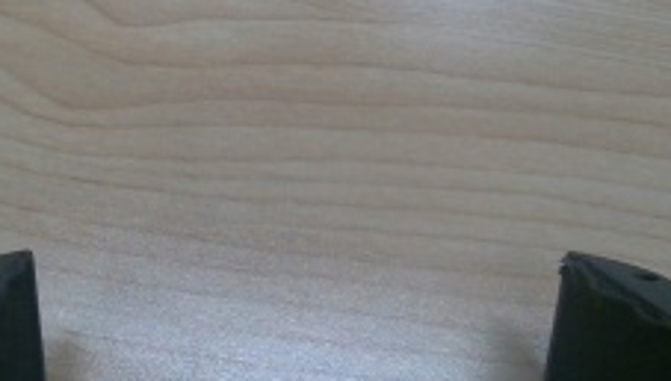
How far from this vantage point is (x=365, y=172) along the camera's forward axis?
5.06 inches

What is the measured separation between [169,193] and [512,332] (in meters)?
0.067

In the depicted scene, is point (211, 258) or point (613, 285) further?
point (211, 258)

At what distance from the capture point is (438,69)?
14.5 centimetres

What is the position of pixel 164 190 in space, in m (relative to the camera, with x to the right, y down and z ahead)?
(-0.033, 0.000, 0.120)

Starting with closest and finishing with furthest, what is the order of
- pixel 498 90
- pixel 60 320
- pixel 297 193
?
pixel 60 320 → pixel 297 193 → pixel 498 90

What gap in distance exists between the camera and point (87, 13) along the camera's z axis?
143 mm

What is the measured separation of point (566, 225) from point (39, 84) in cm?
10.9

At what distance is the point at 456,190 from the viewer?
0.129 meters

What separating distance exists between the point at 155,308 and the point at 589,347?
6.7 centimetres

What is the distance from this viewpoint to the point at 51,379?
0.098 m

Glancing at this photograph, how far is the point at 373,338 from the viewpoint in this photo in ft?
0.362

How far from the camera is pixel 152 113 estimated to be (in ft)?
0.425

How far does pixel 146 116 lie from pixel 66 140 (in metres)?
0.017

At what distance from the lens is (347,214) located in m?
0.123

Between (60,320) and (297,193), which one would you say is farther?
(297,193)

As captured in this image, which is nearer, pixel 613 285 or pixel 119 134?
pixel 613 285

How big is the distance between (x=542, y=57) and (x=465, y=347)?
71 mm

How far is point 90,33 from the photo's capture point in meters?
0.139

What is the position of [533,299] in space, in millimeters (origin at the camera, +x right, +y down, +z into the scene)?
(34, 20, 119)

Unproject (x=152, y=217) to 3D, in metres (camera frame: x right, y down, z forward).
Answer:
(-0.034, 0.005, 0.117)

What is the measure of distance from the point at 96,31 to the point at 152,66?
0.055ft

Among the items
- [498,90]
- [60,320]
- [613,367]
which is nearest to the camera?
[613,367]
